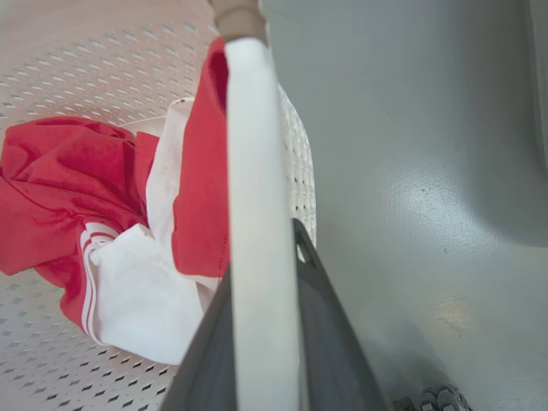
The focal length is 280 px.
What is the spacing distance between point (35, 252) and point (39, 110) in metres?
0.107

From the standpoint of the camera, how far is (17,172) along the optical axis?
0.641 feet

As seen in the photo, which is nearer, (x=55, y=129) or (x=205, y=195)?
(x=205, y=195)

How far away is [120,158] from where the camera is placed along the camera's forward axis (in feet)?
0.680

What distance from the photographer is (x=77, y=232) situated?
191mm

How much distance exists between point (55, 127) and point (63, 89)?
0.031 metres

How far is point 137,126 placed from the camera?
0.221 meters

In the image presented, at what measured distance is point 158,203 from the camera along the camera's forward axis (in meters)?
0.182

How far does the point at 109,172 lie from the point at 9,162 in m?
0.078

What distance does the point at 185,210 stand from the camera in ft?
0.463

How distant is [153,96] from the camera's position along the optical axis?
7.63 inches

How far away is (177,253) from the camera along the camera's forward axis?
15.2cm

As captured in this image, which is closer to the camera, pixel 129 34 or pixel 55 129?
pixel 129 34

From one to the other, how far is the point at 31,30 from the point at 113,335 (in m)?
0.190

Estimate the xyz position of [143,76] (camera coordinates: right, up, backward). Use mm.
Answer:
(-83, 82, -172)

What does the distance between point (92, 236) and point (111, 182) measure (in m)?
0.044

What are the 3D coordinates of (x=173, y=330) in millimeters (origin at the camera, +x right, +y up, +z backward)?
(-64, -80, -176)

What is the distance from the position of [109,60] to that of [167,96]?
0.042 metres

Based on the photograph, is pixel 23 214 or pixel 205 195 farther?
pixel 23 214

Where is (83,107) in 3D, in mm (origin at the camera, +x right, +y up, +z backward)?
(-145, 74, -204)

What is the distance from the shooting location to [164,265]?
0.586 ft
